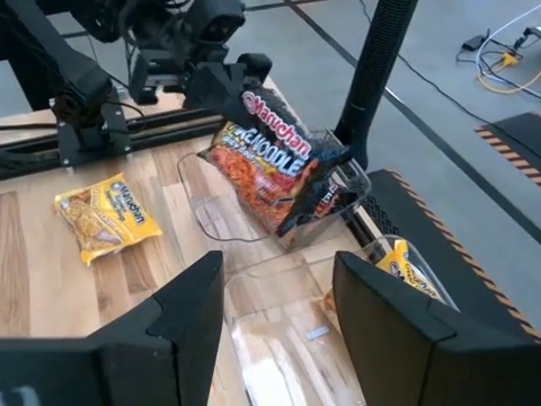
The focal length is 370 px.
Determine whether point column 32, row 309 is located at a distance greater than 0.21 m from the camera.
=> yes
